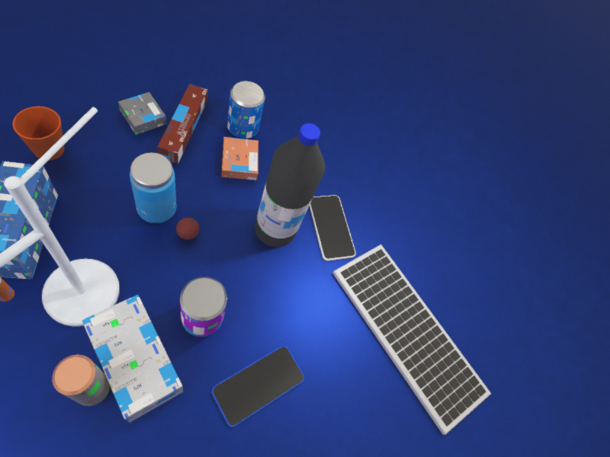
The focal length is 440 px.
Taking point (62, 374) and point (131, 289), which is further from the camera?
point (131, 289)

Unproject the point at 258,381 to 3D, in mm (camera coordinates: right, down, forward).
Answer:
(-81, 265, 759)

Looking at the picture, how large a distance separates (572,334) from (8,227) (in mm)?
1113

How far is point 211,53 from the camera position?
110.9 cm

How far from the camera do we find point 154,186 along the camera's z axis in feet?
2.455

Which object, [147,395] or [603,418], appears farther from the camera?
[603,418]

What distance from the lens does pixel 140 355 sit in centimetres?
68.4

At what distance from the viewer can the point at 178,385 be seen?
67.6 cm

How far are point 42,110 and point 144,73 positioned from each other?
269 mm

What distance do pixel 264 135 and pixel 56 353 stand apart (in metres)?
0.611

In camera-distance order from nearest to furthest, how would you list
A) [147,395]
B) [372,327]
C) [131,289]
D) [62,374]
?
[62,374] < [147,395] < [131,289] < [372,327]

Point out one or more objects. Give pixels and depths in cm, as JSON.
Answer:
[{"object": "bottle", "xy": [290, 187], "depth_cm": 70.7}, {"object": "phone", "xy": [257, 385], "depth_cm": 75.5}, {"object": "jar", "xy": [153, 187], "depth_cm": 75.2}, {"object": "ball", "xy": [187, 228], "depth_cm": 82.7}]

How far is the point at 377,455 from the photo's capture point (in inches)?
29.69

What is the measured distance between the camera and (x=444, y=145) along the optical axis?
1.143 metres

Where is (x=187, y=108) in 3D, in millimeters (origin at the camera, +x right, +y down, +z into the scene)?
(-259, -264, 961)

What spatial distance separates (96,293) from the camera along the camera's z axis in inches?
29.95

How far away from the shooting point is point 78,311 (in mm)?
741

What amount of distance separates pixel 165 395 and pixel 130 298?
0.166m
